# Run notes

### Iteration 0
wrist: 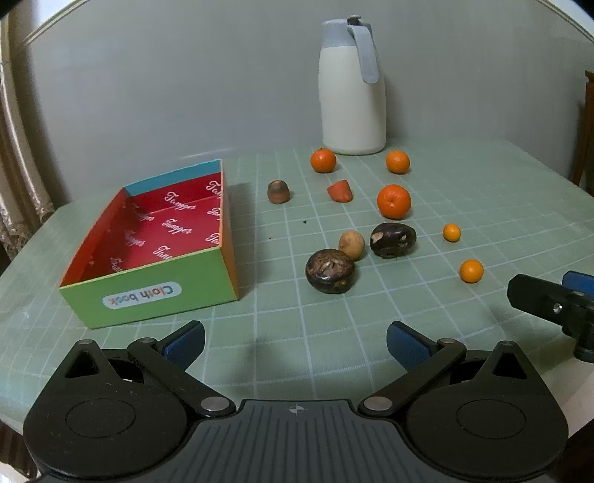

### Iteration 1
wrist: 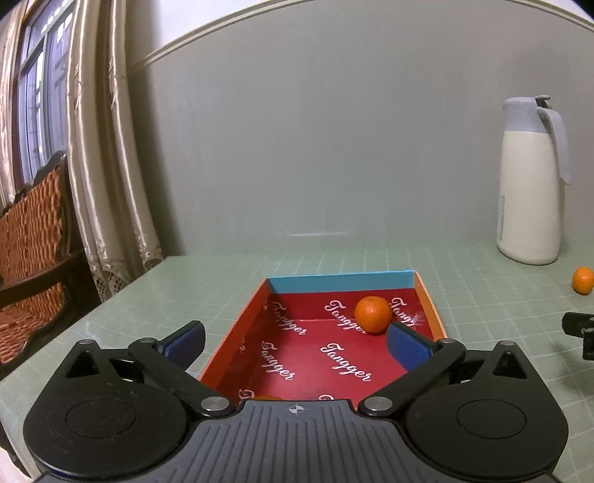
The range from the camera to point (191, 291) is 43.5 centimeters.
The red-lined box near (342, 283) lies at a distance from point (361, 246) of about 26.5 centimeters.
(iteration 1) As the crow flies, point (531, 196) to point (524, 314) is 18.7 centimeters.
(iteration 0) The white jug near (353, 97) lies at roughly 41.7 centimeters from the camera.
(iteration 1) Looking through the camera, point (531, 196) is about 29.5 centimeters away.
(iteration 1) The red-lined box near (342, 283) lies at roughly 29.3 centimeters from the camera.
